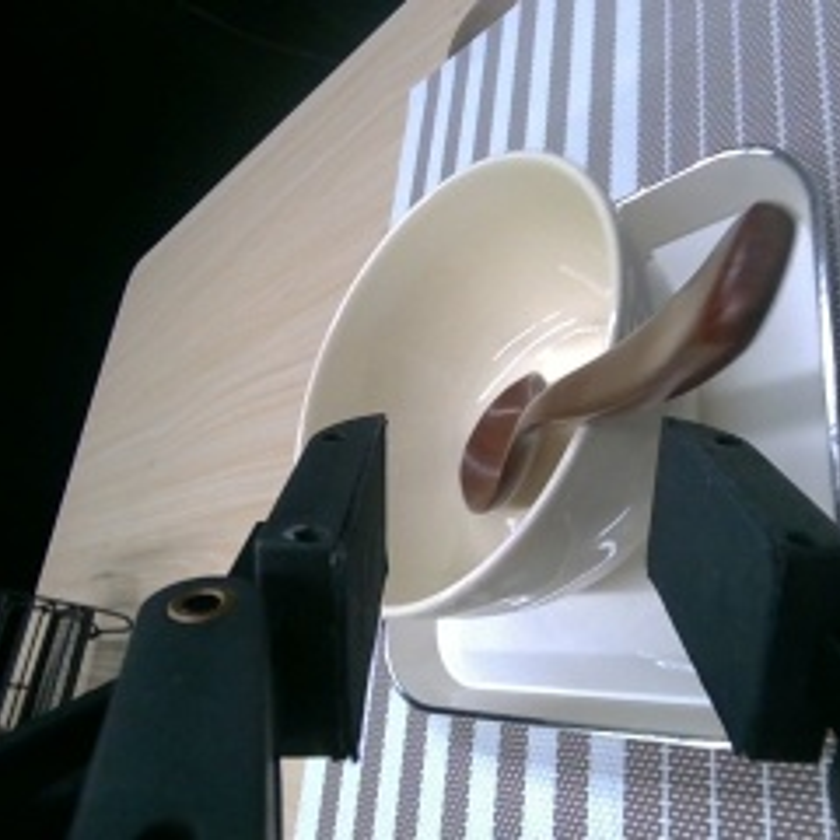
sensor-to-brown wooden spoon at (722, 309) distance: 0.116 metres.
